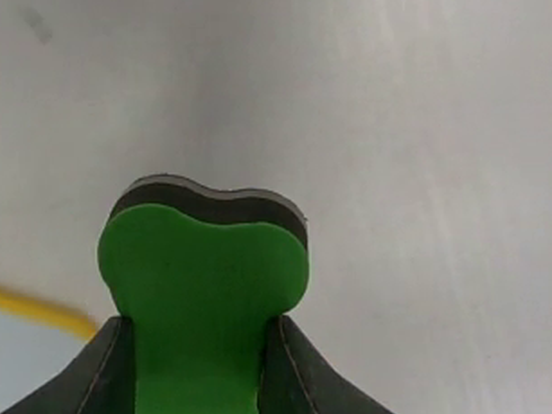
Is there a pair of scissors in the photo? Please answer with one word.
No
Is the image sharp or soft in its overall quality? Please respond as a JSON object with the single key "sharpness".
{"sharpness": "soft"}
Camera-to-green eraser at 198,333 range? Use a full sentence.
The distance from the camera to the green eraser at 198,333 is 140 mm.
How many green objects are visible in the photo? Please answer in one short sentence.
There is one green object visible.
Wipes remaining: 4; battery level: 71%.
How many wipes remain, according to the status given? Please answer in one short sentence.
There are 4 wipes remaining.
